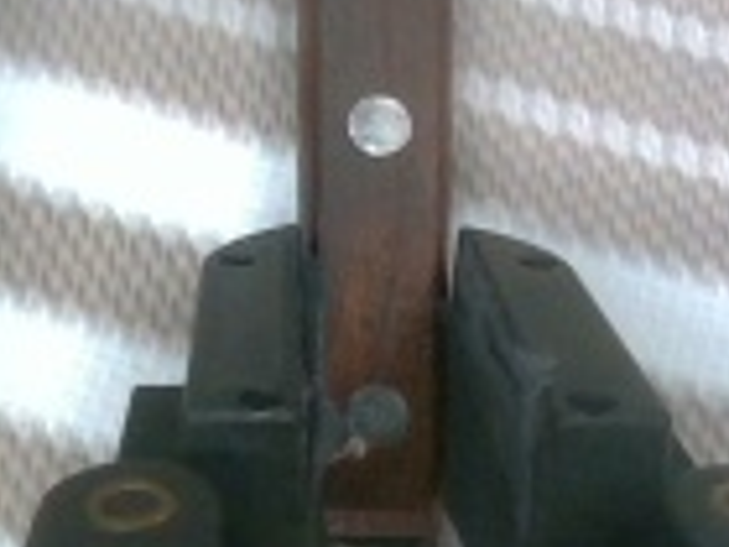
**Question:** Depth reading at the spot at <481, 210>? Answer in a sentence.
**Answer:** Judging by eye, the spot at <481, 210> is 11.6 cm from the camera.

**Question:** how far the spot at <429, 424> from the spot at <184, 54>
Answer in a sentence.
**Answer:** The distance separating the spot at <429, 424> and the spot at <184, 54> is roughly 4.9 cm.

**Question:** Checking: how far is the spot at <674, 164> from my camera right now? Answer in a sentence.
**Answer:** Seen from the camera, the spot at <674, 164> lies at a depth of 11.9 cm.

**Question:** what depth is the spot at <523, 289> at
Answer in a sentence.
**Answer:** The spot at <523, 289> appears at a camera distance of 8.7 cm.

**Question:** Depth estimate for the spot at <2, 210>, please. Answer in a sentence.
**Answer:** Looking through the camera, the spot at <2, 210> is about 11.1 cm away.

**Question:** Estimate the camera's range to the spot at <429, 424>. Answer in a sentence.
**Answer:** In camera coordinates, the spot at <429, 424> has a depth of 9.1 cm.

